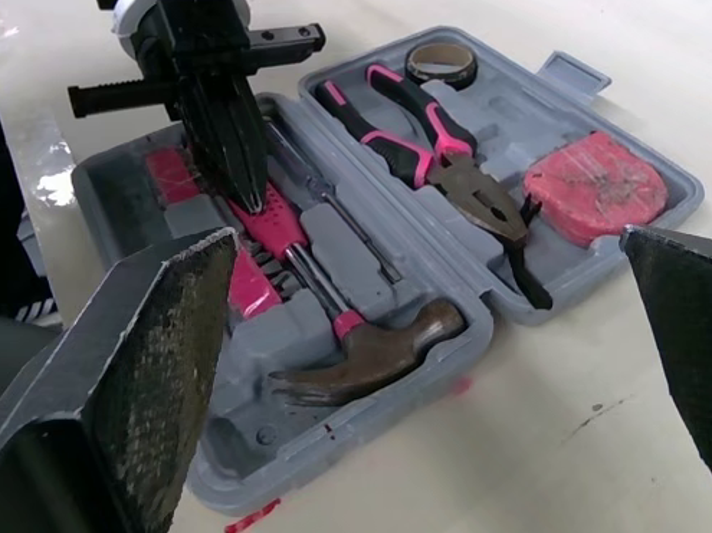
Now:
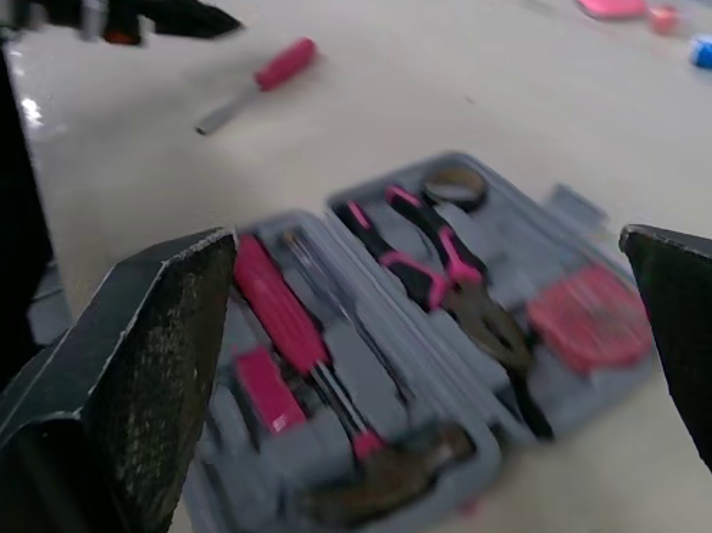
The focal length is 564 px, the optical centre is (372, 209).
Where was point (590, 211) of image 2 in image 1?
[591, 77]
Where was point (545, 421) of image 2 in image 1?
[544, 292]
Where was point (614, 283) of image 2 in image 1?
[619, 149]
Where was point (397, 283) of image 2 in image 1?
[380, 162]
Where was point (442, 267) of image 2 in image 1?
[429, 144]
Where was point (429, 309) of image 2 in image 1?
[415, 186]
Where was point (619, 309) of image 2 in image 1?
[623, 175]
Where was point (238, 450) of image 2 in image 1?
hidden
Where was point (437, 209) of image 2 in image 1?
[424, 86]
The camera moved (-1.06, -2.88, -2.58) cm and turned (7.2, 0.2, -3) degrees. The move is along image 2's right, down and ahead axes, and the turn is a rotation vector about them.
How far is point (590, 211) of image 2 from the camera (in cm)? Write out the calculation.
Same point in image 1: (591, 77)
Lens distortion: small
Corrected for the turn = (591, 77) rotated by (-7.2, -0.2, 3) degrees = (589, 161)
Parallax in y = 161 - 211 = -50 px
Pixels from centre = 161 - 209 = -48 px
Depth = (focal length × move down - pixels from centre × move ahead) / parallax = (564 × (-2.88) - (-48) × (-2.58)) / (-50) = (-1624.32 - 123.84) / (-50) = -1748.16 / (-50) = 35.0 cm
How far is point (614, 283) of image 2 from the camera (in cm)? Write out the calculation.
Same point in image 1: (619, 149)
Lens distortion: small
Corrected for the turn = (619, 149) rotated by (-7.2, -0.2, 3) degrees = (617, 233)
Parallax in y = 233 - 283 = -50 px
Pixels from centre = 233 - 209 = 24 px
Depth = (focal length × move down - pixels from centre × move ahead) / parallax = (564 × (-2.88) - 24 × (-2.58)) / (-50) = (-1624.32 - (-61.92)) / (-50) = -1562.4 / (-50) = 31.2 cm
